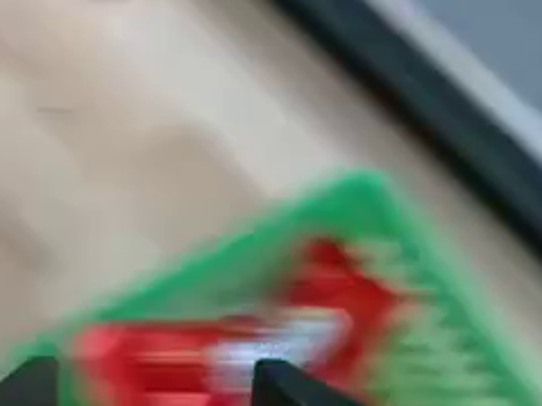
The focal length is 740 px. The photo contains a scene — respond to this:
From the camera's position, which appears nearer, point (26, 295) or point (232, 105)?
point (26, 295)

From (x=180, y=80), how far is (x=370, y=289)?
113 millimetres

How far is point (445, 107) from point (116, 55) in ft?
0.379

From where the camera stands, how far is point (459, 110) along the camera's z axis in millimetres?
272

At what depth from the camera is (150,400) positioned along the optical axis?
17.1 centimetres

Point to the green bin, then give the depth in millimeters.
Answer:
(472,366), 201 millimeters

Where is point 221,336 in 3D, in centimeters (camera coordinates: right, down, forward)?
(-1.3, 3.3, 18.3)

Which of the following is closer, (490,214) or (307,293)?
(307,293)

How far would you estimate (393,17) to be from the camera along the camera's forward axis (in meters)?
0.283

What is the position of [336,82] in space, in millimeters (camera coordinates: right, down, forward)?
(22, -43, 286)

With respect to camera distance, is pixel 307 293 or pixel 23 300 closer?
pixel 307 293

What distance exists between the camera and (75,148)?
9.98 inches

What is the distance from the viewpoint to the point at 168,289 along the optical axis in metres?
0.185

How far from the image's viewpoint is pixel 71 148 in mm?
253

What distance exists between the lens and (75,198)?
0.246 metres

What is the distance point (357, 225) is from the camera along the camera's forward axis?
0.205 m

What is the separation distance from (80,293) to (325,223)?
0.277 ft
